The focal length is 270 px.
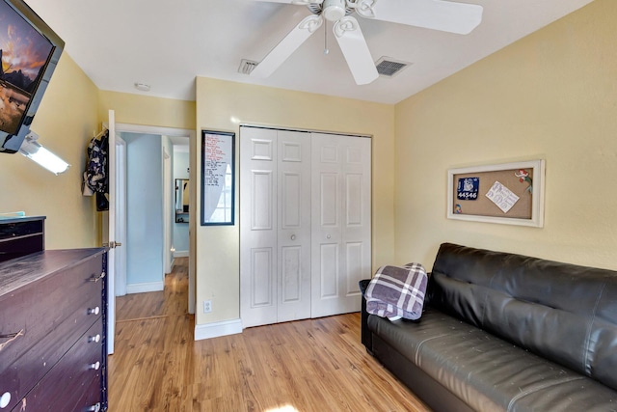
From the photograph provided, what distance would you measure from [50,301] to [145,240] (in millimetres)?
3221

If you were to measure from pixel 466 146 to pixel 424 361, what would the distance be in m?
1.79

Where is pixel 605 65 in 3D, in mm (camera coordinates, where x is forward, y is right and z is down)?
(1543, 1703, -806)

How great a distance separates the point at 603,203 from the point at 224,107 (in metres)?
2.89

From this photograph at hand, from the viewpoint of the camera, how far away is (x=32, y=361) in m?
0.88

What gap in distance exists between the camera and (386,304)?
1.99 m

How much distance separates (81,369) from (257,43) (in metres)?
2.20

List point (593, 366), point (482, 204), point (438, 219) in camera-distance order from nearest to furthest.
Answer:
point (593, 366) → point (482, 204) → point (438, 219)

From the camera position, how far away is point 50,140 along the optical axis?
1835mm

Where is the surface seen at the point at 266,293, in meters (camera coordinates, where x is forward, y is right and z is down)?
(2.81, -0.44, 0.92)

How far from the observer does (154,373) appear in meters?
2.02

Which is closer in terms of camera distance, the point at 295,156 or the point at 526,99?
the point at 526,99

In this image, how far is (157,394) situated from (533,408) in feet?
6.91

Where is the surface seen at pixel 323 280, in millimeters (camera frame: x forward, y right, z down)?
(3043, 169, 838)

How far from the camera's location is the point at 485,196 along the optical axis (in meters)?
2.22

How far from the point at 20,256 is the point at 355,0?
1966mm

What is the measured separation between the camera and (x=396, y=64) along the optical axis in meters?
2.29

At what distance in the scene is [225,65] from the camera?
7.56 ft

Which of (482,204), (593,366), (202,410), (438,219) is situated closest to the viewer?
(593,366)

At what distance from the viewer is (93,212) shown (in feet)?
8.75

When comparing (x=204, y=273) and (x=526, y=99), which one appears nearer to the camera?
(x=526, y=99)

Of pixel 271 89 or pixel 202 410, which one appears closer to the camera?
pixel 202 410

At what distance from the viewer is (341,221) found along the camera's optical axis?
10.2 ft
